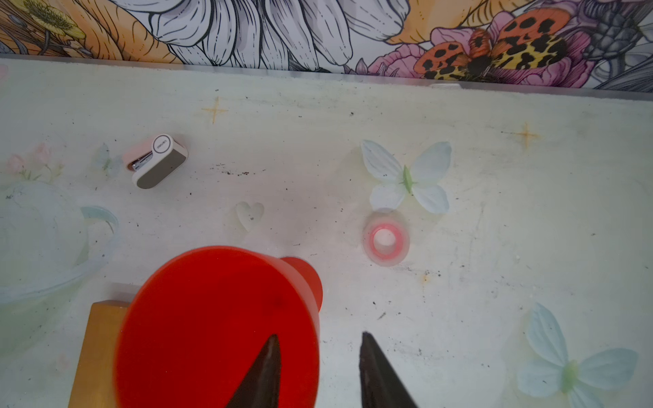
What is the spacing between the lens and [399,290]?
24.7 centimetres

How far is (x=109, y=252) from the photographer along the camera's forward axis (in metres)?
0.272

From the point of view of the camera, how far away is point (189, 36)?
283mm

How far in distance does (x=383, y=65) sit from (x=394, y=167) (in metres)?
0.128

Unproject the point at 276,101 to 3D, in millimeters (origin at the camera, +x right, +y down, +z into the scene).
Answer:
(-56, -135, 290)

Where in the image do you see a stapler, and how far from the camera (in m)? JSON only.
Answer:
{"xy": [159, 160], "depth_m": 0.257}

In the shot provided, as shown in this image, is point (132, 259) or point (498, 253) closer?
point (498, 253)

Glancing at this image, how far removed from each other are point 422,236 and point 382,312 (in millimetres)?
89

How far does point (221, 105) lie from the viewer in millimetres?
293

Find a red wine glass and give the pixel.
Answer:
[212, 318]

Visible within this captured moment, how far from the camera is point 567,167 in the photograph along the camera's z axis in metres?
0.258

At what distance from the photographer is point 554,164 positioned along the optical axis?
259mm

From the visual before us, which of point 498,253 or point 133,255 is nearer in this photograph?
point 498,253

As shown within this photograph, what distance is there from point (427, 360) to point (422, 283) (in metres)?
0.072

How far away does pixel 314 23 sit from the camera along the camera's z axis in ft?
0.813

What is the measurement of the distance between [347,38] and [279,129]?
123mm

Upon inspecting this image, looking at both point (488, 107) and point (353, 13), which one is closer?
point (353, 13)

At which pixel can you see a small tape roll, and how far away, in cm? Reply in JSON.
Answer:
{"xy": [385, 240], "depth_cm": 25.5}

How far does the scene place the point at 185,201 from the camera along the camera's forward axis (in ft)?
0.905

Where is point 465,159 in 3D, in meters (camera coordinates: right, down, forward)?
(0.169, -0.061, 0.265)
